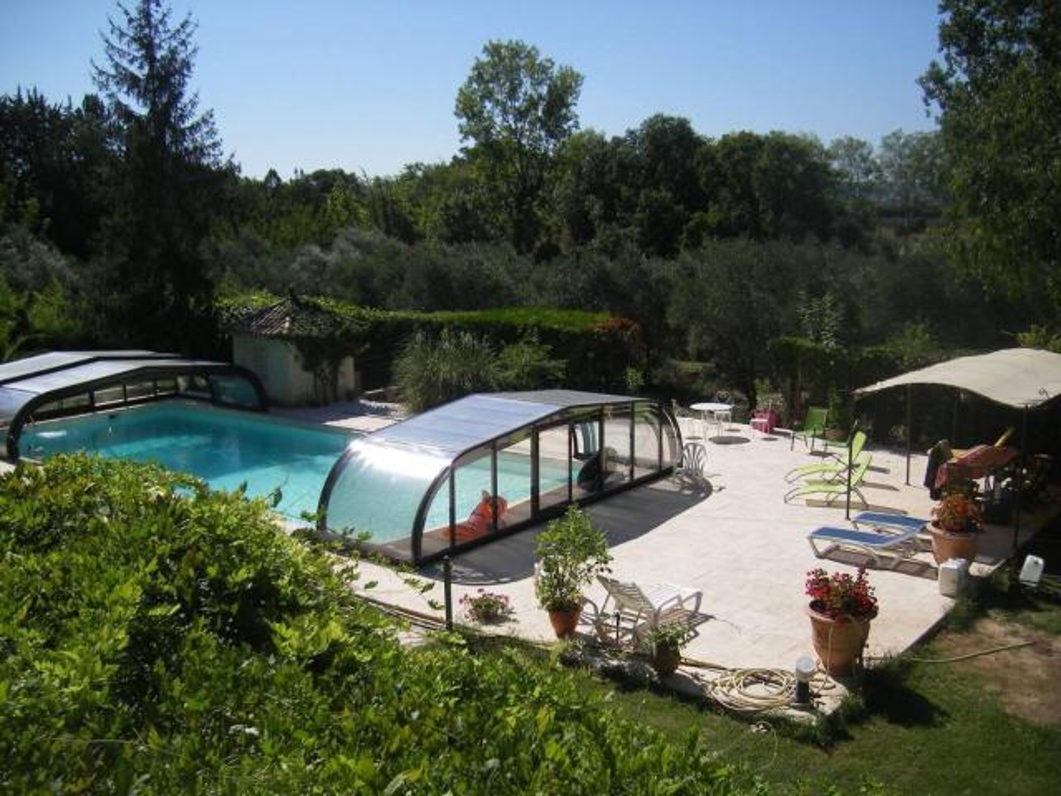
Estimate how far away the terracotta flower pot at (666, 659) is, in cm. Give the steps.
Edge pixels: (666, 644), (666, 678)
Real size ≈ 31.1 cm
Size in pixels = 678 - 644 = 34 px
Focal length ≈ 890 px
Distance from the camera = focal length * real size / size in pixels = 890 * 31.1 / 34 = 814.1 cm
